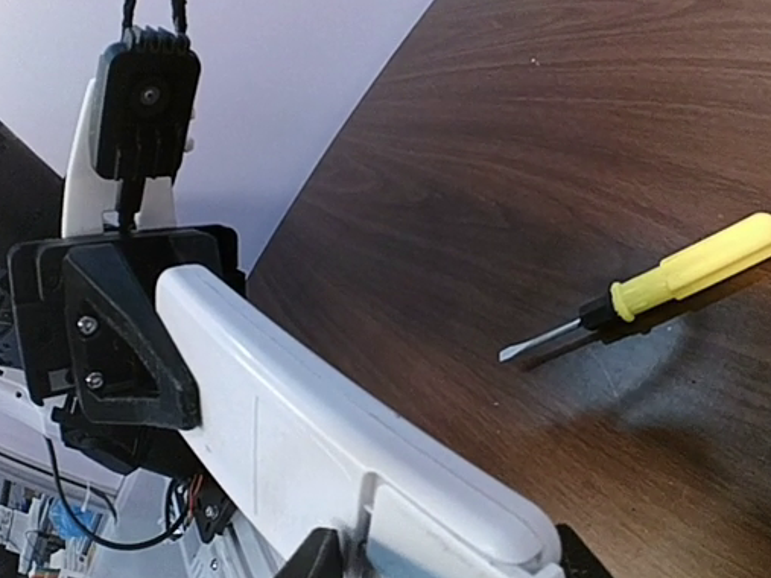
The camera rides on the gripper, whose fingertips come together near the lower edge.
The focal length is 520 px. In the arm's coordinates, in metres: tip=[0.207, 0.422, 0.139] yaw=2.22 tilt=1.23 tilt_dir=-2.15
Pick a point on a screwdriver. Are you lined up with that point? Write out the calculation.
Screwdriver: at (726, 253)
Going straight down, the gripper lands at: (440, 553)
Offset right in the picture: about 0.062 m
Offset up in the picture: about 0.111 m
Picture right, in the arm's axes = (cos(yaw), sin(yaw)) = (cos(2.22), sin(2.22)) = (-0.605, 0.797)
Picture up, in the arm's axes = (-sin(yaw), cos(yaw)) = (-0.797, -0.605)
Move = offset right * picture right + offset up * picture up = 0.062 * (-0.605, 0.797) + 0.111 * (-0.797, -0.605) = (-0.126, -0.018) m
New position = tip + move = (0.207, 0.422) + (-0.126, -0.018) = (0.081, 0.404) m
Distance to move = sqrt((-0.126)^2 + (-0.018)^2) = 0.127 m
Lined up (within 0.02 m)? 0.127 >= 0.02, so no
